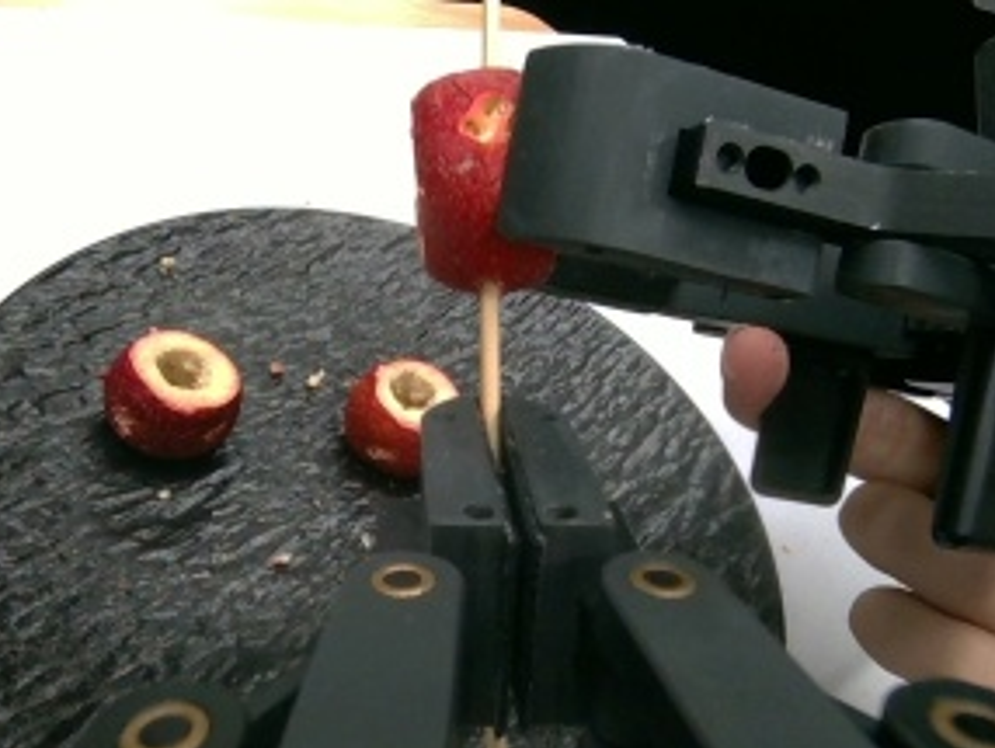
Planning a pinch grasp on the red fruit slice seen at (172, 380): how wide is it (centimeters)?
2.9 centimeters
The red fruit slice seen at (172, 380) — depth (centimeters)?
18.1 centimeters
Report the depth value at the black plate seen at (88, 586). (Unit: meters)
0.152 meters
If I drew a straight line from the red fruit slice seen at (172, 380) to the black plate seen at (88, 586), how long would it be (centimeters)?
5.2 centimeters
